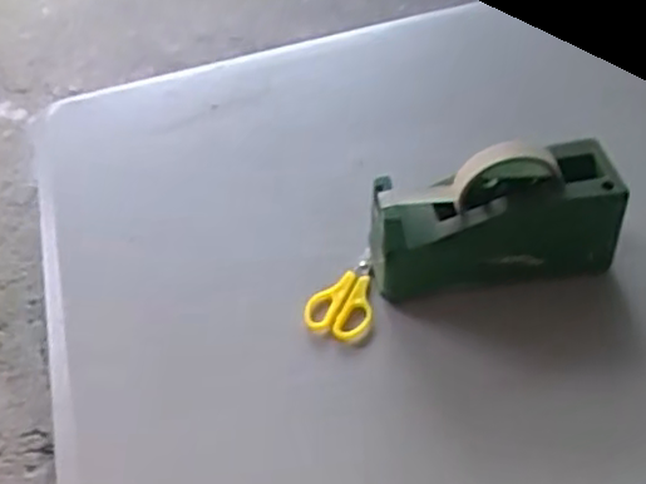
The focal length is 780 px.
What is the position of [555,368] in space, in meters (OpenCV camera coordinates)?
(0.202, 0.110, 0.695)

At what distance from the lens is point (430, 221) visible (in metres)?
0.657

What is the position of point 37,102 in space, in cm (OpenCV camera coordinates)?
(-97.2, -47.6, 262.4)

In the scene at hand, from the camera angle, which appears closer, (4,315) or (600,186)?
(600,186)

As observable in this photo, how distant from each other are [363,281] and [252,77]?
14.79 inches

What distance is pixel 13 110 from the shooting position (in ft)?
8.450

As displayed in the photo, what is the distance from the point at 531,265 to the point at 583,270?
4.6cm

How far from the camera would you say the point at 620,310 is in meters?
0.679

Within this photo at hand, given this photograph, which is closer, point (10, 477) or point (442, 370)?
point (442, 370)

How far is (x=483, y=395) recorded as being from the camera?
0.696m

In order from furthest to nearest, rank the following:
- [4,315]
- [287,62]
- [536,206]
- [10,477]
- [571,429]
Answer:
1. [4,315]
2. [10,477]
3. [287,62]
4. [571,429]
5. [536,206]

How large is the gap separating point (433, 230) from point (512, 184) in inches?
2.90

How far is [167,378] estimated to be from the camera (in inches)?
33.30

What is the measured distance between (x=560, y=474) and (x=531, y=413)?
63 millimetres

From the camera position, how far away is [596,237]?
2.167 ft

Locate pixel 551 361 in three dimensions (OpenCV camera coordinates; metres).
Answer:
(0.199, 0.105, 0.696)

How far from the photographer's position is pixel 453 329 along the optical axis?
0.692 meters

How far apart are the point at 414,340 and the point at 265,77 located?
0.420m

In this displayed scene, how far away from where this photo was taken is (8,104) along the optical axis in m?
2.623

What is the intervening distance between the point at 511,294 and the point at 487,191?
0.324 ft

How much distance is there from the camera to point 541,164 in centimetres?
64.1

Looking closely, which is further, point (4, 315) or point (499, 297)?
point (4, 315)

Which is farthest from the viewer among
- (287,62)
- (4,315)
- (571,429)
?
(4,315)
